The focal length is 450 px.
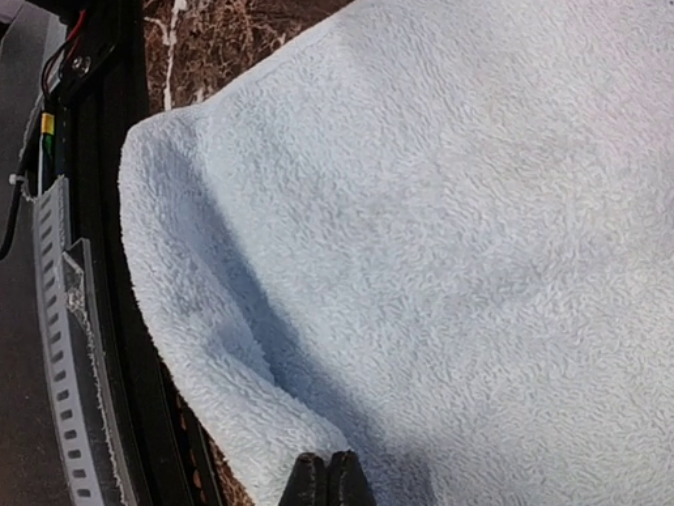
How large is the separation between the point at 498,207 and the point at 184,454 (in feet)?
0.488

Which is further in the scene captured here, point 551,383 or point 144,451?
point 144,451

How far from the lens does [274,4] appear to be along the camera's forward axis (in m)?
0.162

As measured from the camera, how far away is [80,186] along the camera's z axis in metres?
0.222

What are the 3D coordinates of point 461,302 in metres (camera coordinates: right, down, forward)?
(0.028, 0.011, 0.097)

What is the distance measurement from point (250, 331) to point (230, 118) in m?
0.073

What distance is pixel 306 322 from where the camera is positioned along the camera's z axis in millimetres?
119

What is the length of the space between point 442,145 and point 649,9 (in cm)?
6.5

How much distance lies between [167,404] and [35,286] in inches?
5.62

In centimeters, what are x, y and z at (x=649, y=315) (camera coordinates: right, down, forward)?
(6.4, 1.3, 7.6)

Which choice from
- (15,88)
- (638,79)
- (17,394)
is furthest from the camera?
(15,88)

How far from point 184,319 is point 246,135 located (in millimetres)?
62

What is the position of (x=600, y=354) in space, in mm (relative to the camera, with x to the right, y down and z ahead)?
(55, 21, 81)

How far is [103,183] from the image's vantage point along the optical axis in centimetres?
20.8

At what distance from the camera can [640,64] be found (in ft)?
0.262

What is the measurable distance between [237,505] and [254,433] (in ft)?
0.217

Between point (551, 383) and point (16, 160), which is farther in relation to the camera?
point (16, 160)

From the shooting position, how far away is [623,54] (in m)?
0.082

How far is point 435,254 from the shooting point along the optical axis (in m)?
0.101

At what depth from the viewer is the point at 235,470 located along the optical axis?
0.102 m

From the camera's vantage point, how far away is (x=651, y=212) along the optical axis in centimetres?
7.7

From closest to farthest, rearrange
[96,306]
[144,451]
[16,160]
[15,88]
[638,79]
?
1. [638,79]
2. [144,451]
3. [96,306]
4. [16,160]
5. [15,88]

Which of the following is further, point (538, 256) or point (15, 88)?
point (15, 88)
